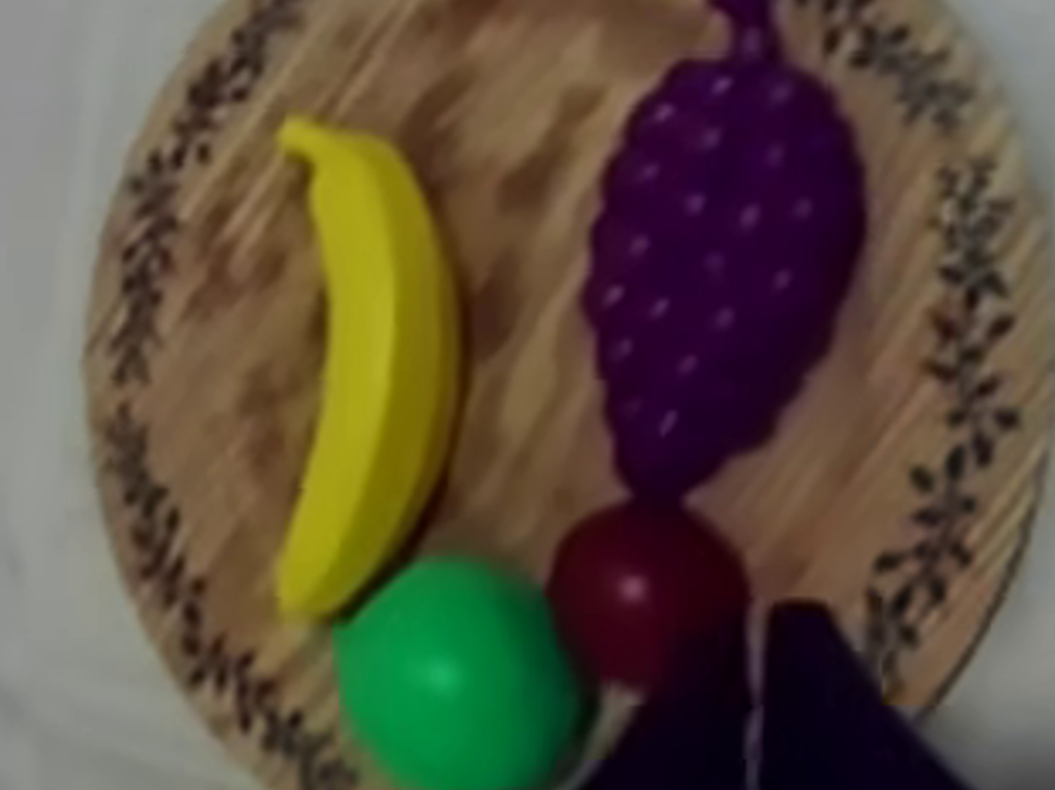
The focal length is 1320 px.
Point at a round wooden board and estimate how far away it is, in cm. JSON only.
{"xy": [191, 239], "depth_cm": 42.7}
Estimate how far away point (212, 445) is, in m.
0.423
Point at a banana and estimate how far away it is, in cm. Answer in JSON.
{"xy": [368, 354], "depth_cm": 37.1}
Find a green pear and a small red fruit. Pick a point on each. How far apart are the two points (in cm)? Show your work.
Green pear: at (456, 683), depth ≈ 33.2 cm
Small red fruit: at (649, 588), depth ≈ 33.3 cm
Offset in the image plane ≈ 5.7 cm
Depth offset = 33.3 − 33.2 = 0.1 cm
Straight-line distance = √(offset in the image plane² + depth offset²) = √(5.7² + 0.1²) = 5.7 cm
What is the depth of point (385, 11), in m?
0.411
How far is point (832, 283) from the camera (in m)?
0.338
